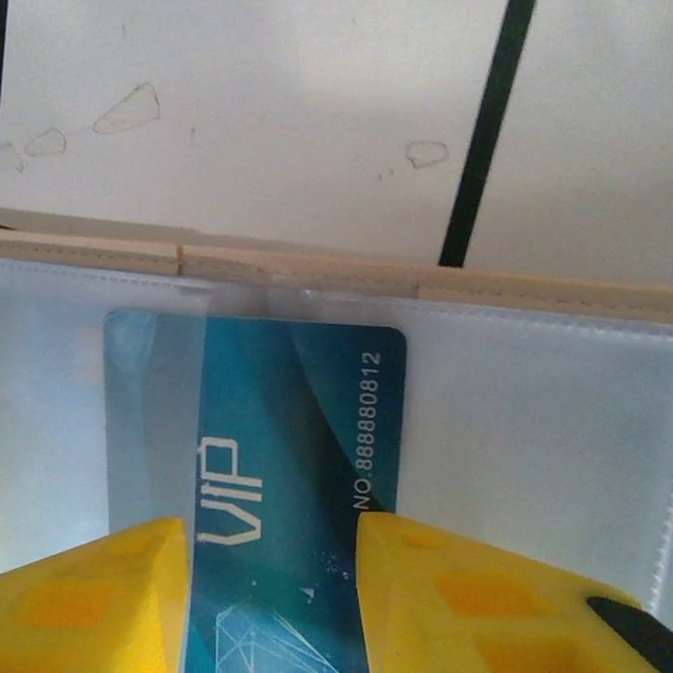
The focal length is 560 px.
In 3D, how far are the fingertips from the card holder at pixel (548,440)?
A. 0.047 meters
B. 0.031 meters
A. 0.047 meters
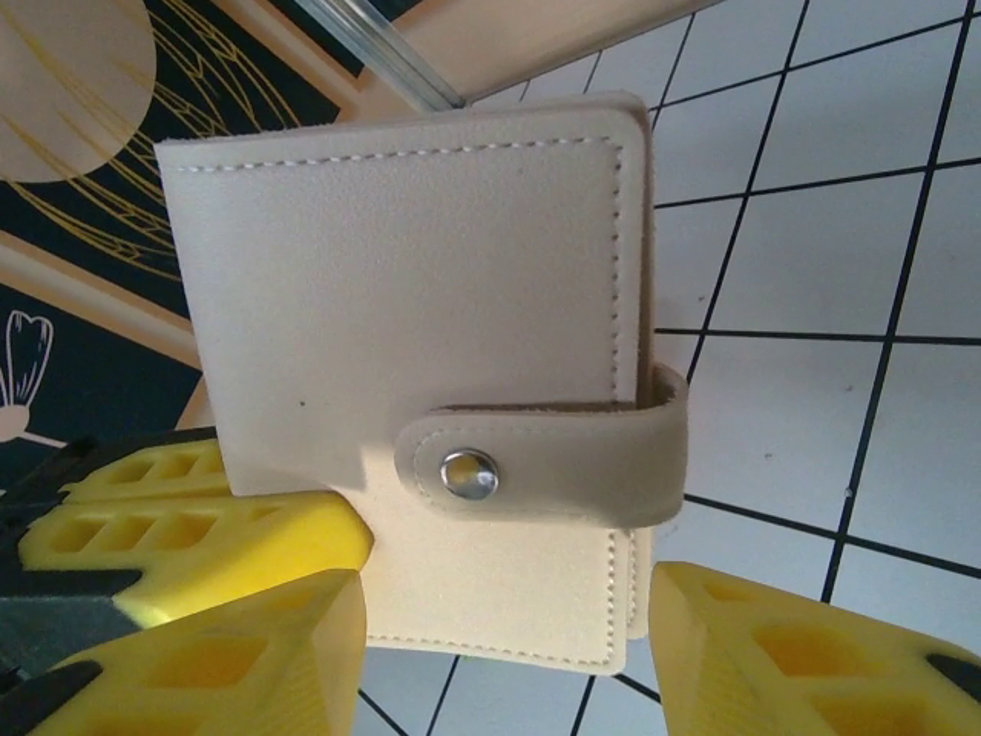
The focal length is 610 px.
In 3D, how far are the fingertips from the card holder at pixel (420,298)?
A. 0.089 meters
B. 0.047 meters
B. 0.047 meters
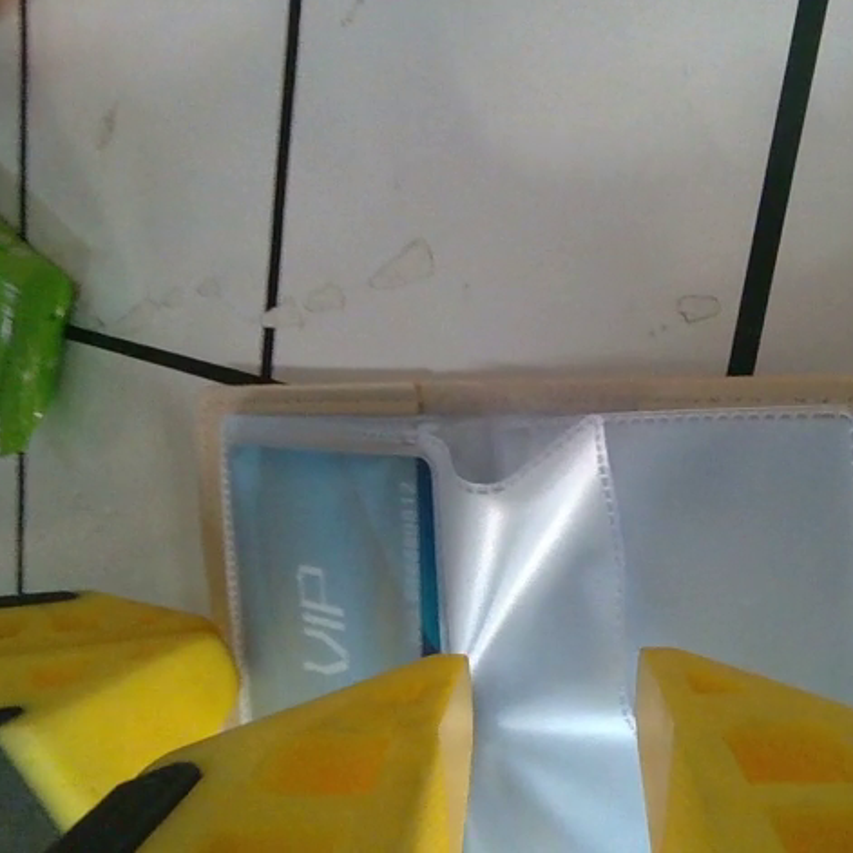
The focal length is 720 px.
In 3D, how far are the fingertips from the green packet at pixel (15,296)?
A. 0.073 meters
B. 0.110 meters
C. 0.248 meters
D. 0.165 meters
D. 0.165 meters
